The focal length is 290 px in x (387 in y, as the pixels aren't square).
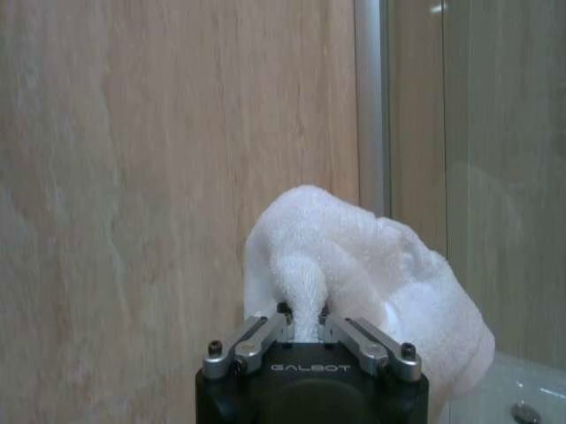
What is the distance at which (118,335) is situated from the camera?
220 mm

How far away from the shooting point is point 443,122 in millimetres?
407

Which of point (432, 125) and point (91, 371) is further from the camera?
point (432, 125)

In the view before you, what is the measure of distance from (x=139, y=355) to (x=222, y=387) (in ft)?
0.505

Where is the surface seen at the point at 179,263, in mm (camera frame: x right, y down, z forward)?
(-93, 32, 252)

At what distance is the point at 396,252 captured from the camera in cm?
21.8

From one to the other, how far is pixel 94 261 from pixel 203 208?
91mm

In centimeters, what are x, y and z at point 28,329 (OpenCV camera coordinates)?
(-16.3, 5.5, 18.3)

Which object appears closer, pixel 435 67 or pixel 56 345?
pixel 56 345

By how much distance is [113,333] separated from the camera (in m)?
0.217

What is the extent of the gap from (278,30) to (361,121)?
191 millimetres

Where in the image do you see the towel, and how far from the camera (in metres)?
(354, 275), 0.201 metres

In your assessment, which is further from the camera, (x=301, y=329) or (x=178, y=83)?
(x=178, y=83)

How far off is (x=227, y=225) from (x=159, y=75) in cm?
11.6

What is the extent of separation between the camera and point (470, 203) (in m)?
0.398

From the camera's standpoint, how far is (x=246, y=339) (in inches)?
5.45

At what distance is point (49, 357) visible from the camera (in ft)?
0.625

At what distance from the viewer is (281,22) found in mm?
324
